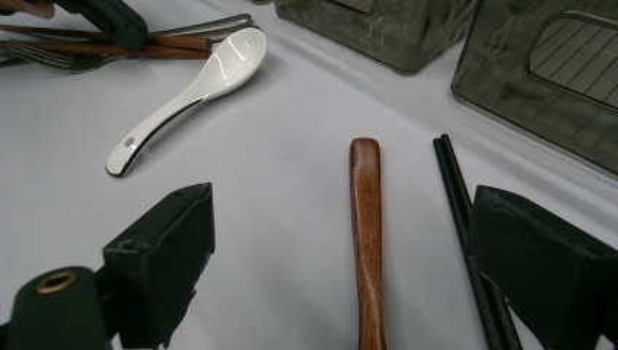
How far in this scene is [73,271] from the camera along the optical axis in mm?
59

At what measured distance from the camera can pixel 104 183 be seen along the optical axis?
17.6 cm

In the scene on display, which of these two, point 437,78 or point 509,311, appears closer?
point 509,311

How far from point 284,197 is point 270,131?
0.162ft

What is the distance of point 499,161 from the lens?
0.16m

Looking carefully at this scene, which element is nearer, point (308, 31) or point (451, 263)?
point (451, 263)

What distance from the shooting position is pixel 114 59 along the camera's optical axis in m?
0.26

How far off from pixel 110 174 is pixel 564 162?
0.24 meters

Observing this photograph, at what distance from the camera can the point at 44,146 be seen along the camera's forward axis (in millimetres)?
201

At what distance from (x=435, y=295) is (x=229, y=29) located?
253 millimetres

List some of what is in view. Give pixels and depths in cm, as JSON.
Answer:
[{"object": "wooden handle", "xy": [368, 219], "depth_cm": 14.0}]

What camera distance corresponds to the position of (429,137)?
0.17 meters

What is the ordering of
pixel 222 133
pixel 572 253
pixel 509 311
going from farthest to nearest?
pixel 222 133, pixel 509 311, pixel 572 253

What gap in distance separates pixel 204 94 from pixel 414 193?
5.57 inches

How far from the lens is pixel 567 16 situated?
130 mm

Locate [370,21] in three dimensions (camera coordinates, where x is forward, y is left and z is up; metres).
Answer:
(0.207, -0.041, 0.102)

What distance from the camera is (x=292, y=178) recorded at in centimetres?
16.5

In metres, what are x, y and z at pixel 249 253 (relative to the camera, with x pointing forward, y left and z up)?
(0.142, 0.026, -0.034)
